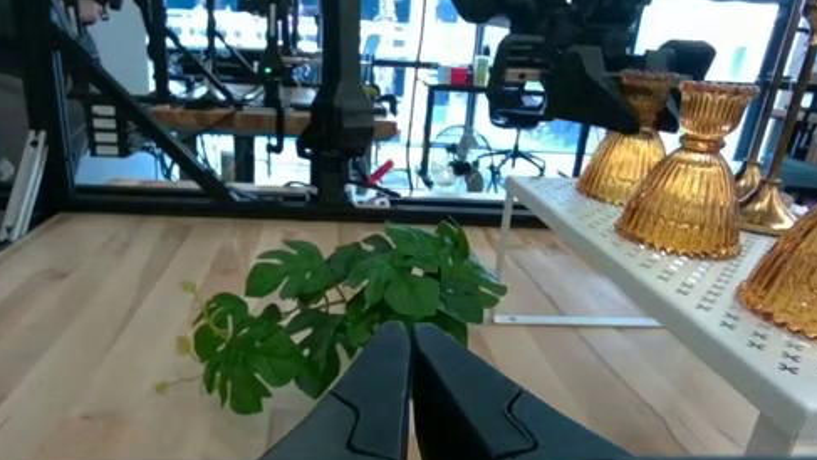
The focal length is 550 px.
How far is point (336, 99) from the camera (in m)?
0.686
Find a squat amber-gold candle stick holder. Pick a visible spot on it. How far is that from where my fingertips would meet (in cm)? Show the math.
Where the fingertips would meet: at (422, 355), depth: about 10.9 cm
Squat amber-gold candle stick holder: at (678, 219), depth: about 30.1 cm
Forward = object depth - fingertip depth = 30.1 - 10.9 = 19.2 cm
Right of the fingertips: about 16.1 cm
Down from the fingertips: about -4.2 cm
Distance = sqrt(forward^2 + right^2 + down^2) = sqrt(19.2^2 + 16.1^2 + (-4.2)^2) = 25.4 cm
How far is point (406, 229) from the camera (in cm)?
35.5
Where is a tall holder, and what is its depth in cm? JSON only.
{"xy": [767, 219], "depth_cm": 34.9}
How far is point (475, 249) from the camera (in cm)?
69.0
